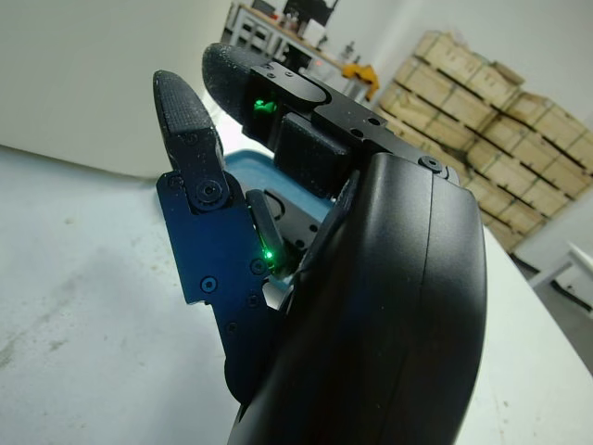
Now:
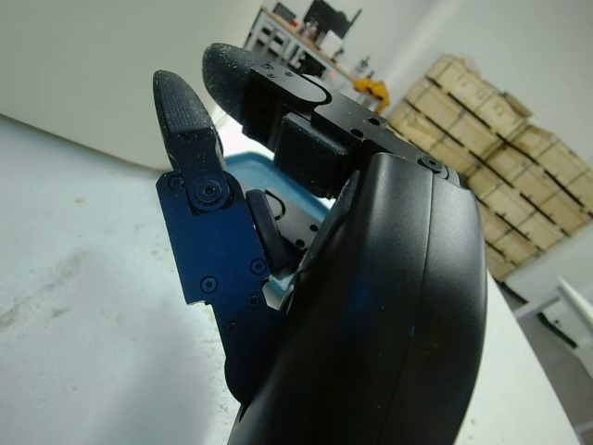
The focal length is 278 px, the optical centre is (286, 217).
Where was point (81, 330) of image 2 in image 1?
[83, 361]
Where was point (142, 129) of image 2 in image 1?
[126, 137]
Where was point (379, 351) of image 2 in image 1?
on the gripper
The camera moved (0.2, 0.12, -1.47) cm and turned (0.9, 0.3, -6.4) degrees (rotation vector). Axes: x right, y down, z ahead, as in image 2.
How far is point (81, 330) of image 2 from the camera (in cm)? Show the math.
In image 1: (83, 361)
Lens distortion: small
Without the rotation = (83, 361) rotated by (-0.9, -0.3, 6.4) degrees = (64, 343)
Shift in x = 64 - 81 = -17 px
Pixels from centre = 64 - 286 = -222 px
Depth = (focal length × move right - pixels from centre × move ahead) / shift = (278 × 0.2 - (-222) × (-1.47)) / (-17) = (55.6 - 326.34) / (-17) = -270.74 / (-17) = 15.9 cm
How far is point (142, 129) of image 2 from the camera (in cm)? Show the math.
In image 1: (126, 137)
Lens distortion: small
Without the rotation = (126, 137) rotated by (-0.9, -0.3, 6.4) degrees = (135, 124)
Shift in x = 135 - 142 = -7 px, too small to triangulate
Depth ≈ 23.0 cm
